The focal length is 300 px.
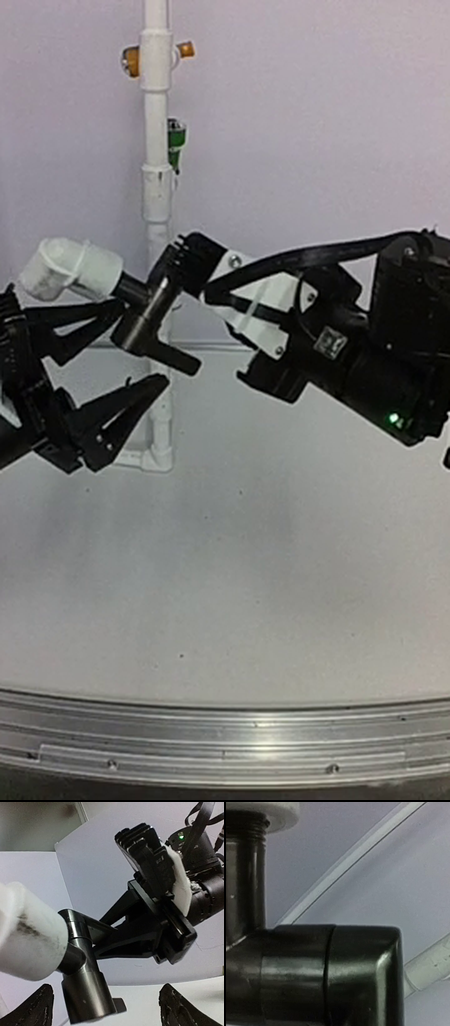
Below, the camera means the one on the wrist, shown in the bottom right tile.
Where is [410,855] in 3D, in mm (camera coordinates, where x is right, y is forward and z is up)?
(188, 755, 155)

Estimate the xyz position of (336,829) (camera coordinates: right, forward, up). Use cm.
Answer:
(-0.7, 80.4, 23.5)

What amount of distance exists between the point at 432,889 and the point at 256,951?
0.688 m

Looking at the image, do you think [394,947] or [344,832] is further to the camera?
[344,832]

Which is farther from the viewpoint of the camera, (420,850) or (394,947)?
(420,850)

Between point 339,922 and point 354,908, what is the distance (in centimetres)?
6.1

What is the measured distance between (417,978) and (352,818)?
2.015 ft

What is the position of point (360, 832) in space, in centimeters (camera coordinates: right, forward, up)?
(6.4, 86.3, 24.3)

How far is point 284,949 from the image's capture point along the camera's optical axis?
0.204ft

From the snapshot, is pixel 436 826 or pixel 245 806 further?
pixel 436 826

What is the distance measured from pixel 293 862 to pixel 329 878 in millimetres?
184

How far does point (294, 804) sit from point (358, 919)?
73.6 centimetres

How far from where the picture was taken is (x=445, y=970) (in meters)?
0.269

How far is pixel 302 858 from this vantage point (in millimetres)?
836

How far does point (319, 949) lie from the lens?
0.200 ft

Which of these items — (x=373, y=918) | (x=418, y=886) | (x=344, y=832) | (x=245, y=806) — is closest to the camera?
(x=245, y=806)

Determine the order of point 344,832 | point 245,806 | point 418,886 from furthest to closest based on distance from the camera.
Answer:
point 344,832 > point 418,886 > point 245,806

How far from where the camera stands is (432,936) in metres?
0.676

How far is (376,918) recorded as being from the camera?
76.9 centimetres

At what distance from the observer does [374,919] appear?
773 millimetres

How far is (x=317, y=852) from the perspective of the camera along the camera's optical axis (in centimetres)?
84.7

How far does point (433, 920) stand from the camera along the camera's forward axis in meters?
0.681
